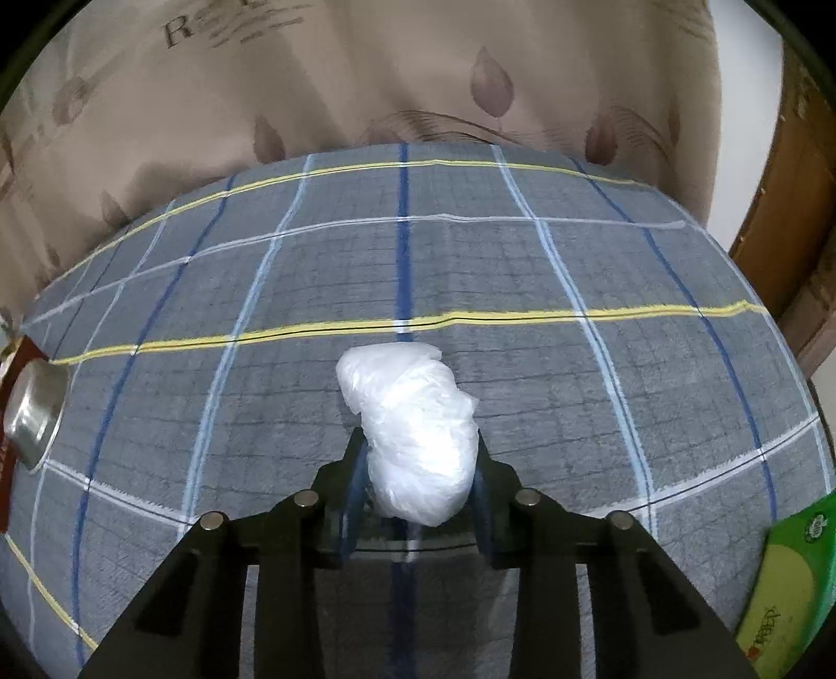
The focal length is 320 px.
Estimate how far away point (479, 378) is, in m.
0.15
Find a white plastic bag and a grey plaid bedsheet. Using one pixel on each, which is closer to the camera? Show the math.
White plastic bag: at (419, 428), depth ≈ 9.7 cm
Grey plaid bedsheet: at (622, 361), depth ≈ 14.5 cm
Depths: 9.7 < 14.5
Closer to the camera: white plastic bag
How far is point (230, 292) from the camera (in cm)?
20.1
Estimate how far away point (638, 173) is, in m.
0.32
